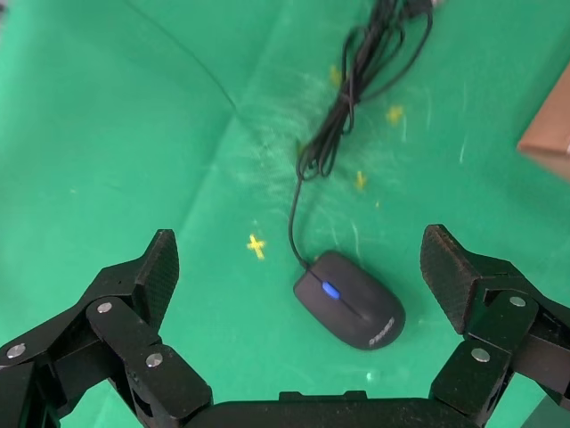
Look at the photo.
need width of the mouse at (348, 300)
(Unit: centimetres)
6.0cm
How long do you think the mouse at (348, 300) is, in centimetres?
9.6cm
